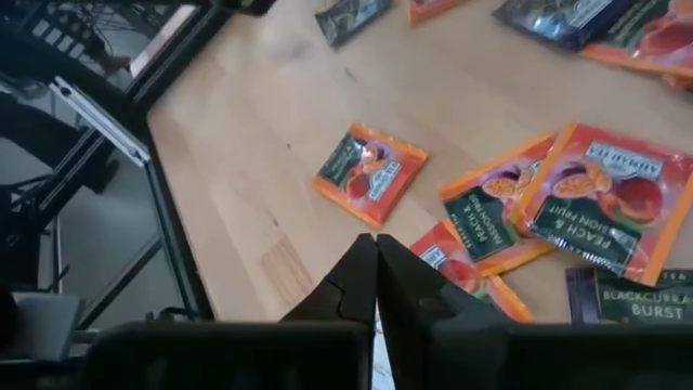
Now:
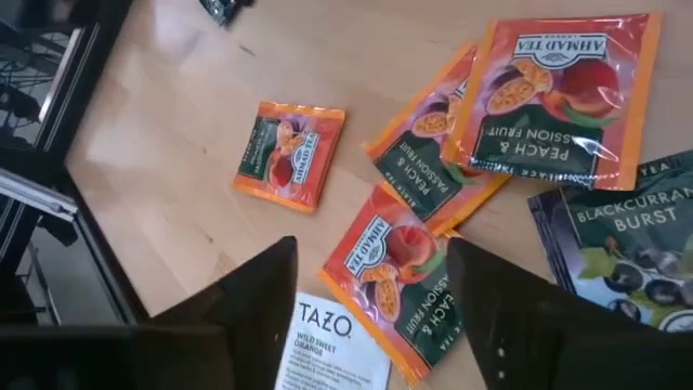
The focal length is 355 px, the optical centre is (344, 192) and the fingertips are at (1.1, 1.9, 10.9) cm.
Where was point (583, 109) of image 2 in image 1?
[629, 214]
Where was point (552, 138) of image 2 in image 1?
[600, 228]
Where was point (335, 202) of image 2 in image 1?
[399, 224]
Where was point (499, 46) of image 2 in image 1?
[574, 144]
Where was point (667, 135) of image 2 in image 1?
[690, 254]
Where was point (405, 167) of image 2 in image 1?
[469, 214]
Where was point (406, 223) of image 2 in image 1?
[459, 259]
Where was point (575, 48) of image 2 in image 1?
[635, 166]
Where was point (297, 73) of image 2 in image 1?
[391, 107]
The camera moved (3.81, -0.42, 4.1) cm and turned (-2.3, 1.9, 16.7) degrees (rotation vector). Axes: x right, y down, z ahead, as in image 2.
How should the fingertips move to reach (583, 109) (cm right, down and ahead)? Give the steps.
Same point in image 1: (629, 214)
Lens distortion: small
Without the rotation = (629, 214) rotated by (2.3, -1.9, -16.7) degrees = (604, 120)
Disparity in x = 604 - 583 = 21 px
Pixels from centre = 604 - 344 = 260 px
Depth = (focal length * move right - pixels from centre * move ahead) / disparity = (355 * 3.81 - 260 * 4.1) / 21 = (1352.55 - 1066) / 21 = 286.55 / 21 = 13.6 cm
Right of the camera = (x - centre x) * depth / focal length = (583 - 344) * 13.6 / 355 = 9.2 cm
Down from the camera = (y - centre y) * depth / focal length = (109 - 192) * 13.6 / 355 = -3.2 cm
From the fingertips = (right, down, depth) - fingertips = (9.2, -3.2, 13.6) - (1.1, 1.9, 10.9) = (8.1, -5.1, 2.7) cm
Is that point where the fingertips would close? no
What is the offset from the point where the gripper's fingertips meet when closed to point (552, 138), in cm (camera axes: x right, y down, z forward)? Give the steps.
Same point in image 1: (600, 228)
Lens distortion: small
Without the rotation = (600, 228) rotated by (2.3, -1.9, -16.7) degrees = (580, 142)
Disparity in x = 580 - 552 = 28 px
Pixels from centre = 580 - 344 = 236 px
Depth = (focal length * move right - pixels from centre * move ahead) / disparity = (355 * 3.81 - 236 * 4.1) / 28 = (1352.55 - 967.6) / 28 = 384.95 / 28 = 13.7 cm
Right of the camera = (x - centre x) * depth / focal length = (552 - 344) * 13.7 / 355 = 8.0 cm
Down from the camera = (y - centre y) * depth / focal length = (138 - 192) * 13.7 / 355 = -2.1 cm
From the fingertips = (right, down, depth) - fingertips = (8.0, -2.1, 13.7) - (1.1, 1.9, 10.9) = (6.9, -4.0, 2.8) cm
Is that point where the fingertips would close? no
